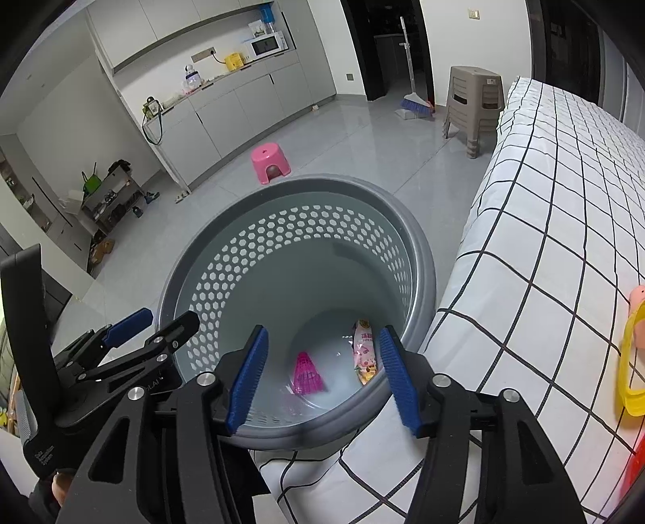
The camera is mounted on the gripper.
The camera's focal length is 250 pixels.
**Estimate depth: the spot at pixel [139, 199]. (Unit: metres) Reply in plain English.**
Relative to the camera, the spot at pixel [139, 199] sits at a depth of 2.55 m.

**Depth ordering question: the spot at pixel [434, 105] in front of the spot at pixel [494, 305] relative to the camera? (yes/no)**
no

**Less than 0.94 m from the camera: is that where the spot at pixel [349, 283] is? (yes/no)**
yes

